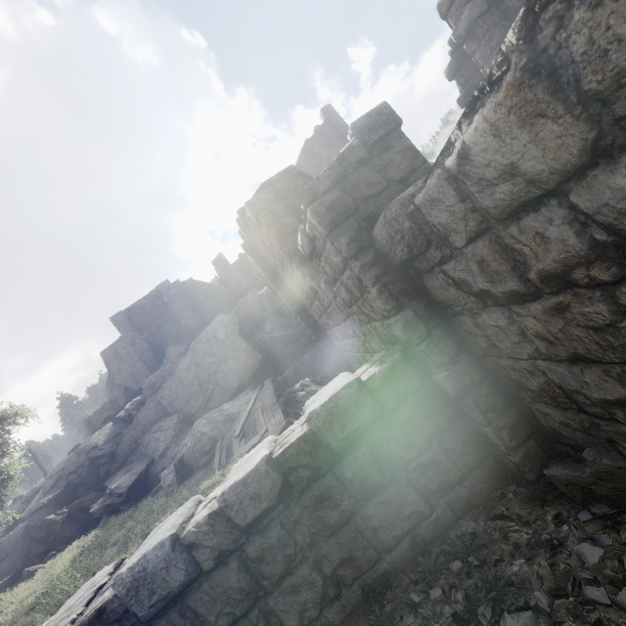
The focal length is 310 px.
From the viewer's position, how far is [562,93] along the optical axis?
1.06 metres

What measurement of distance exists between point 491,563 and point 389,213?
9.55 ft

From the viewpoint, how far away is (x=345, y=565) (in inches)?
117

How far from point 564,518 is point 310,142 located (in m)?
36.8

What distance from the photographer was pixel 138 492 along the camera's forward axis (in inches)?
719

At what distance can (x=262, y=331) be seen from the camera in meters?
22.9

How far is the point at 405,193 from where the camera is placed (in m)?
2.35

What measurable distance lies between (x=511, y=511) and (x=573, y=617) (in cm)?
93

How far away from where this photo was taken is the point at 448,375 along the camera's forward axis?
2891mm

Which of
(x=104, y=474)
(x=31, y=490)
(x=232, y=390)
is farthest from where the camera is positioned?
(x=31, y=490)

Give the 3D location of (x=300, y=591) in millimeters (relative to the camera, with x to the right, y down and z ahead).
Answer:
(-114, 2601, 2926)

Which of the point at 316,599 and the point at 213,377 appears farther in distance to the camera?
the point at 213,377

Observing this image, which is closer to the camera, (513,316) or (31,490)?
(513,316)

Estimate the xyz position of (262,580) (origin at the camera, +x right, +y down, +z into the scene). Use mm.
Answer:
(-470, 2494, 2918)

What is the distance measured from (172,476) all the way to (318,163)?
3071 centimetres

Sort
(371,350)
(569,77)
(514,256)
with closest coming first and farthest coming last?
(569,77)
(514,256)
(371,350)

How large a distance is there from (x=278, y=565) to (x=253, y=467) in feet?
3.08

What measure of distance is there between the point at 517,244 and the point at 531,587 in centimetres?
242

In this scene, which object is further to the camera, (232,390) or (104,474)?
(104,474)

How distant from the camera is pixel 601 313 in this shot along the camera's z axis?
59.3 inches

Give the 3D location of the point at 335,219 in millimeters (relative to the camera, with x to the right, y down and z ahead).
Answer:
(211, -896, 3002)

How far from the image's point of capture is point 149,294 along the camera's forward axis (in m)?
28.6

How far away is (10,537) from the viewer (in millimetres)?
21531
